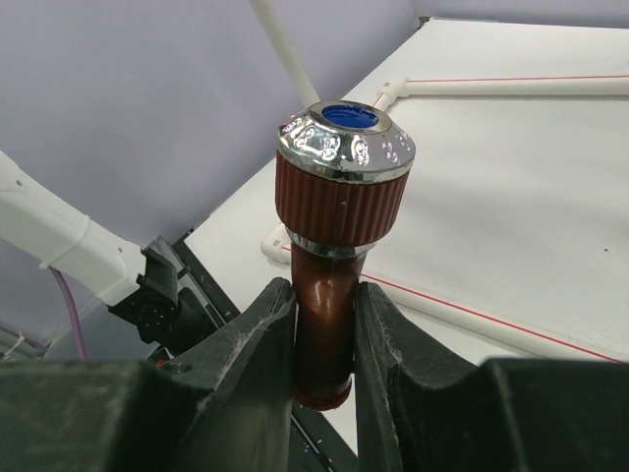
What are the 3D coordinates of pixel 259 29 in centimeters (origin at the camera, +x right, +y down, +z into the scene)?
(-9.8, -37.6, 77.0)

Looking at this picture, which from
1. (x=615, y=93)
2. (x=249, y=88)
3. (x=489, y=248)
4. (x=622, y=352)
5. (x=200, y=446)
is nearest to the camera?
(x=200, y=446)

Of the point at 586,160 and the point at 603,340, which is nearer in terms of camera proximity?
the point at 603,340

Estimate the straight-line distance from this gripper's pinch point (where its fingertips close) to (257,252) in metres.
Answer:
0.54

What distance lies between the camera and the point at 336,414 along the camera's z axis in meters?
0.45

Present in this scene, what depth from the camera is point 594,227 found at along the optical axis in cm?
44.1

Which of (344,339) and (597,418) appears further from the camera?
(344,339)

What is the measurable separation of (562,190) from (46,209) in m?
0.56

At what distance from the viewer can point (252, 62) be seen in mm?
789

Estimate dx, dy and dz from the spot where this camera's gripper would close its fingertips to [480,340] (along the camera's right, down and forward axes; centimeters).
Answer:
(16.6, 9.0, 27.7)

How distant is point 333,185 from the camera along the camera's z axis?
4.05 inches

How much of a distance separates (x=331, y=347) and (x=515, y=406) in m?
0.10

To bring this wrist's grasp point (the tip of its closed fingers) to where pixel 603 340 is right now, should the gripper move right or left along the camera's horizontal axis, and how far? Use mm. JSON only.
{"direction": "right", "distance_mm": 260}

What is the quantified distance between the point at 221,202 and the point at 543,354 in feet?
2.16

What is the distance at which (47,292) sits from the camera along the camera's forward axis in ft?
2.50

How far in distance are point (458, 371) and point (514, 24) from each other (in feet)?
2.78

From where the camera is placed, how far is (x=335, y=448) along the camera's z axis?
431 millimetres

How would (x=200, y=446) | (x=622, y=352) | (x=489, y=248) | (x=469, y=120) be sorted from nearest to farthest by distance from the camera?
(x=200, y=446)
(x=622, y=352)
(x=489, y=248)
(x=469, y=120)

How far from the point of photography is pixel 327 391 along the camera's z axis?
0.430ft

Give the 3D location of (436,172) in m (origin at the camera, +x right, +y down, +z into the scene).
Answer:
(0.177, -0.091, 0.603)

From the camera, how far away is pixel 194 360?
7.6 centimetres

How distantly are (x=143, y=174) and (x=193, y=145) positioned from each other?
0.10 m

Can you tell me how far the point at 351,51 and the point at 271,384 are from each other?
3.031 feet

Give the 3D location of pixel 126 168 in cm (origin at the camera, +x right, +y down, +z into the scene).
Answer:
(-32.5, -11.7, 74.5)

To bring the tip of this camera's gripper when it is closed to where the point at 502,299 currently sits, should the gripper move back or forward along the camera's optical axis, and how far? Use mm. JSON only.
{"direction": "forward", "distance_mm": 293}

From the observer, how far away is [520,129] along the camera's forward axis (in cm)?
57.8

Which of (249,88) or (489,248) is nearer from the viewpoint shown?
(489,248)
